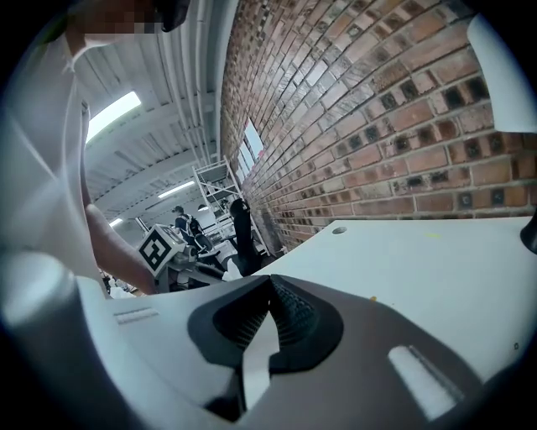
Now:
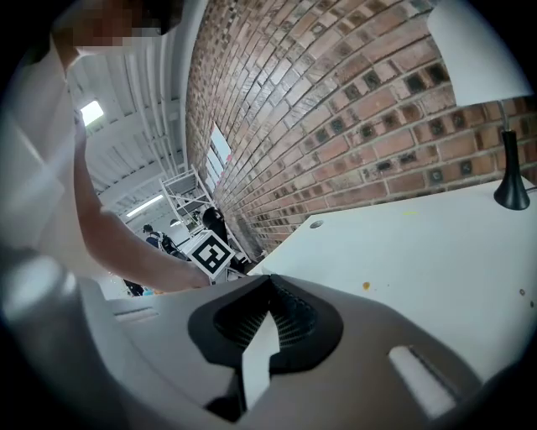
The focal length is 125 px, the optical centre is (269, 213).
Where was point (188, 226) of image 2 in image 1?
[215, 213]
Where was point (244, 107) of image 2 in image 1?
[279, 106]
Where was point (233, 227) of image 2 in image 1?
[258, 219]
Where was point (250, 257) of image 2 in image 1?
[269, 250]
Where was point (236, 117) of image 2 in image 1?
[270, 115]
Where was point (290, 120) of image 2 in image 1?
[325, 123]
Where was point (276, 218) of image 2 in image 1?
[300, 217]
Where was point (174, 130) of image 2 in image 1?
[209, 121]
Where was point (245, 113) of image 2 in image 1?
[280, 112]
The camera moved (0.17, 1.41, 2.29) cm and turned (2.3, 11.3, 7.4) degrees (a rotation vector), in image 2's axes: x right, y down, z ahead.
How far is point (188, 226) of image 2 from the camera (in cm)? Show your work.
Match in image 1: (215, 213)
Lens distortion: too large to triangulate
Depth by eye ≈ 187.9 cm
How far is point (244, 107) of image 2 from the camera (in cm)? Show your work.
Match in image 1: (279, 106)
Lens distortion: too large to triangulate
Depth by eye ≈ 55.2 cm
